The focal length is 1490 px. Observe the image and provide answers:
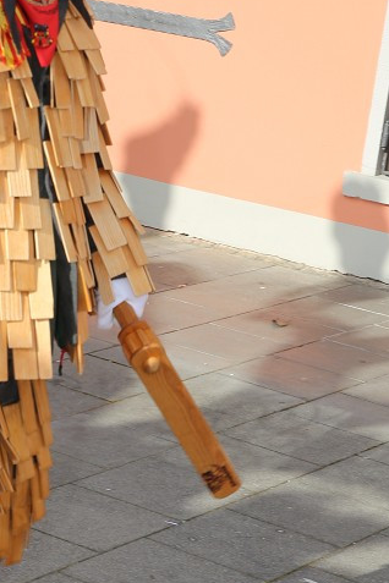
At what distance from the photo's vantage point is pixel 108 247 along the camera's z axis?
3.29m

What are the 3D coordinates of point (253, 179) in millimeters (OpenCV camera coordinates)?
(341, -648, 8614)

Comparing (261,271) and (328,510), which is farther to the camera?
(261,271)

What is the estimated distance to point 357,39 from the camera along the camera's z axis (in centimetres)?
817

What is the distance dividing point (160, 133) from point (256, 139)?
0.65 meters

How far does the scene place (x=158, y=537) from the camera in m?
4.70

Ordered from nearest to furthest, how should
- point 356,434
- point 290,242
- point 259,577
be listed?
point 259,577, point 356,434, point 290,242

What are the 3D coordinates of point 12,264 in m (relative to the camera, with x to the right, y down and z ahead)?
(-0.37, -0.05, 3.01)

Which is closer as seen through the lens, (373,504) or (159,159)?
(373,504)

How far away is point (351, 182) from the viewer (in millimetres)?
8204

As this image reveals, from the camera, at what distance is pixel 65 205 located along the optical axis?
124 inches

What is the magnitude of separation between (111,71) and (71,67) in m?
5.92

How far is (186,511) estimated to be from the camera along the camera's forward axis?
493 centimetres

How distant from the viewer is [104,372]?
6240 mm

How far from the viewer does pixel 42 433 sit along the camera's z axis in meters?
3.18

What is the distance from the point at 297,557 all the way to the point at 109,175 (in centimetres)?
178

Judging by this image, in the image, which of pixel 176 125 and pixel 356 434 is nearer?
pixel 356 434

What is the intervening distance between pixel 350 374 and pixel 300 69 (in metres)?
2.39

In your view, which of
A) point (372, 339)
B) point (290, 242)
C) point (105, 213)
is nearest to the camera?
point (105, 213)

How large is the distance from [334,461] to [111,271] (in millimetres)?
2445

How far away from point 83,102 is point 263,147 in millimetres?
5369

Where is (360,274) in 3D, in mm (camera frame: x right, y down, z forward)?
(913, -95, 8292)

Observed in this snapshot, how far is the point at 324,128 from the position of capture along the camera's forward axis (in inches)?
328
